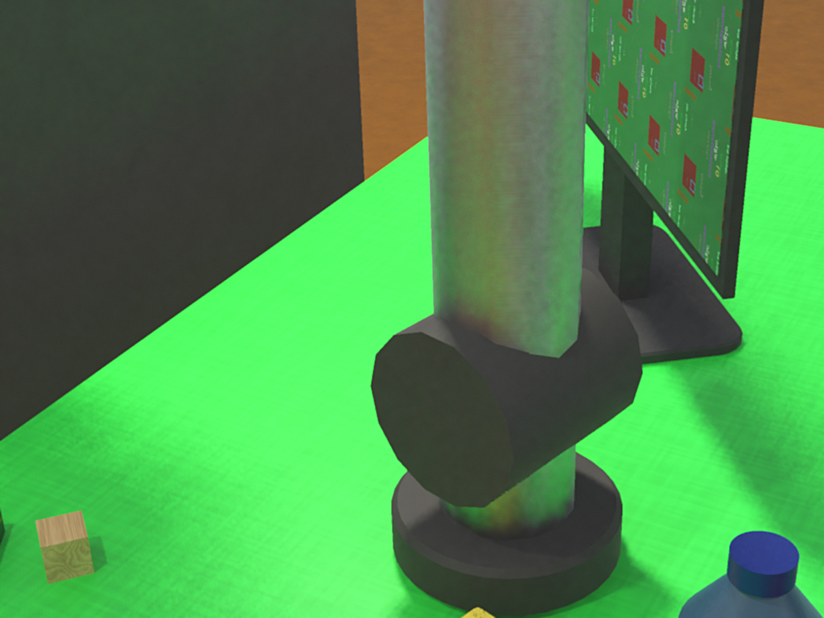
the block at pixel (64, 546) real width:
2.7 cm
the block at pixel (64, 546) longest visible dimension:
3.8 cm
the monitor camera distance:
88.6 cm
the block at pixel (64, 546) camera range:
81.4 cm
